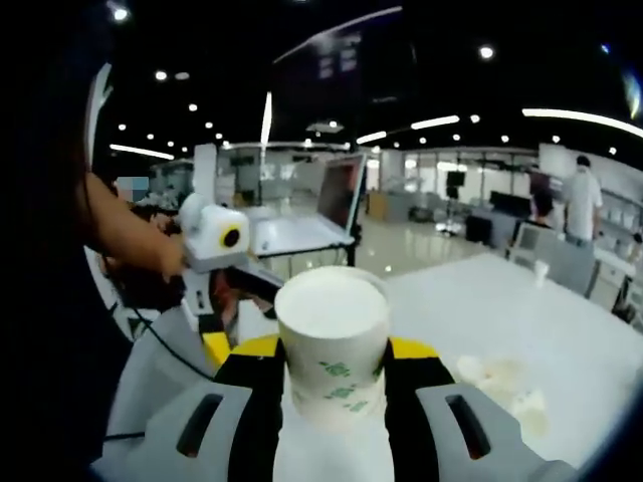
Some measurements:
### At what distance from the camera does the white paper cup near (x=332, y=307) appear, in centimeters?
8.6 centimeters.

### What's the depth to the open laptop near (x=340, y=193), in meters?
0.653 meters.

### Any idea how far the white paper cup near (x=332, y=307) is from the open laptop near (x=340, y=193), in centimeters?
59.8 centimeters.

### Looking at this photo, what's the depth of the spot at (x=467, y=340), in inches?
14.9 inches.

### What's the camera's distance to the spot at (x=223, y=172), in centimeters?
555.5 centimeters.

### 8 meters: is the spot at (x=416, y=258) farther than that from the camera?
Nope.

